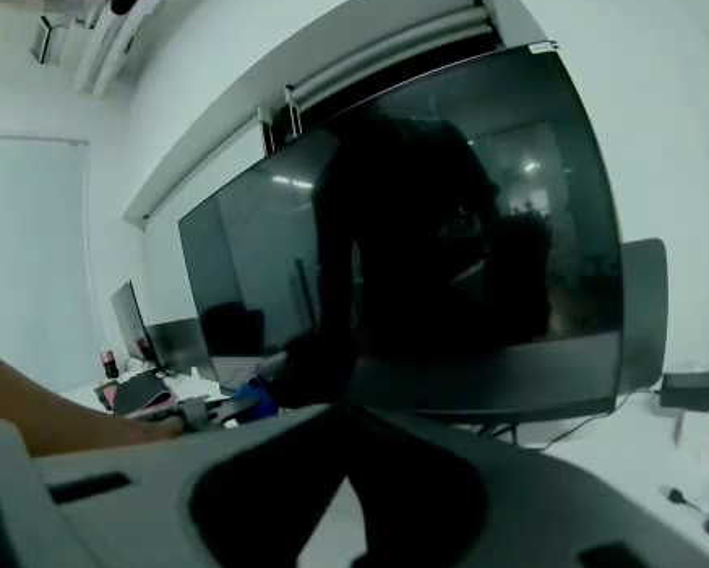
How far is the monitor near <461, 249> to the surface at <317, 132> (cm)?

20.0 centimetres

which is deeper the surface at <497, 91> or the surface at <317, 132>

the surface at <317, 132>

Which is the more distant of the surface at <262, 226> and the monitor near <461, 249>?

the surface at <262, 226>

Estimate how far from the lens the surface at <333, 67> is. (Unit: cm)

65.6 centimetres

